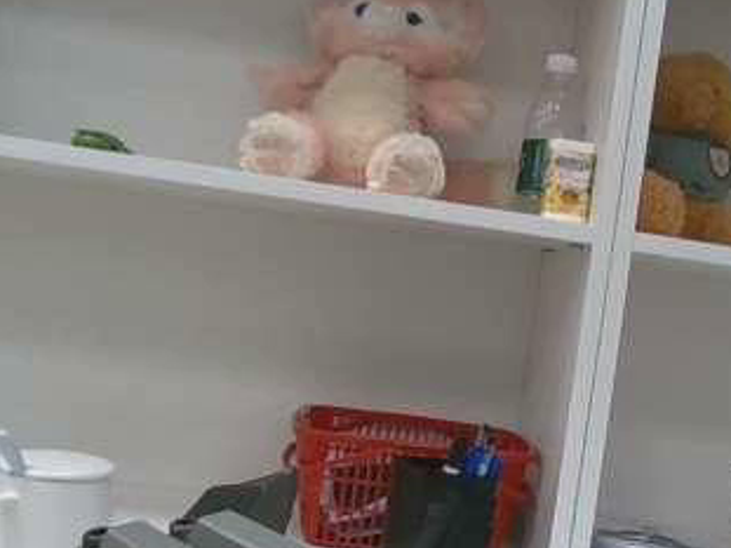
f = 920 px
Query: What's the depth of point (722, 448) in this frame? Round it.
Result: Roughly 1.07 meters.
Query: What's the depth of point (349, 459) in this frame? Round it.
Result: Roughly 0.89 meters.
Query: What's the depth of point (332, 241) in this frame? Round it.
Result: Roughly 1.07 meters.
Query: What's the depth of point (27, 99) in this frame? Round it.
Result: Roughly 1.07 meters.
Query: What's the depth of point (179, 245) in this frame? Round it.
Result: Roughly 1.07 meters.
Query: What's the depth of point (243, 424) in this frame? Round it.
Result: Roughly 1.07 meters.
